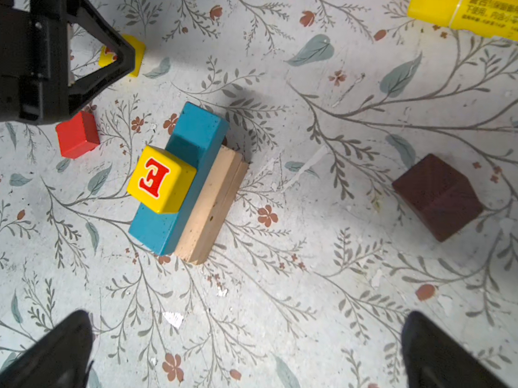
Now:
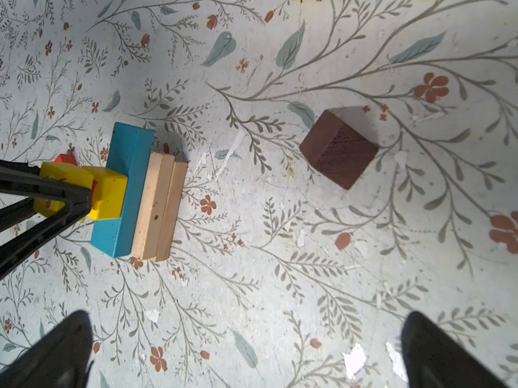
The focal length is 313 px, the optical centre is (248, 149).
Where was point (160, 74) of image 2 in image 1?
[228, 56]
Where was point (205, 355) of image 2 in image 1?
[236, 375]
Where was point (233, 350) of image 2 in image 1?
[273, 376]
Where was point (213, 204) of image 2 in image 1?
[274, 217]
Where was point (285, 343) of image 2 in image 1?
[338, 381]
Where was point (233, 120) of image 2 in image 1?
[316, 134]
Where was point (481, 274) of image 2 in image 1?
out of view
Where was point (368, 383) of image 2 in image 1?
out of view
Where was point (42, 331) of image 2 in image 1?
[15, 306]
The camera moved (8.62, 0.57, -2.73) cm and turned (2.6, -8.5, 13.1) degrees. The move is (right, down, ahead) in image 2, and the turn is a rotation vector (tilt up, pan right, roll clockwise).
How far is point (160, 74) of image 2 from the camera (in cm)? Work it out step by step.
Match in image 1: (228, 56)
Lens distortion: small
With the camera's turn undone = (228, 56) rotated by (-2.6, 8.5, -13.1) degrees = (255, 73)
Shift in x = 255 - 160 = 95 px
Pixels from centre = 255 - 248 = 7 px
Depth = (focal length × move right - pixels from centre × move ahead) / shift = (313 × 8.62 - 7 × (-2.73)) / 95 = (2698.06 - (-19.11)) / 95 = 2717.17 / 95 = 28.6 cm
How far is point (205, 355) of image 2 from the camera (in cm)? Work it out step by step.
Match in image 1: (236, 375)
Lens distortion: small, but non-square pixels can throw off triangulation
Estimated depth ≈ 22.6 cm
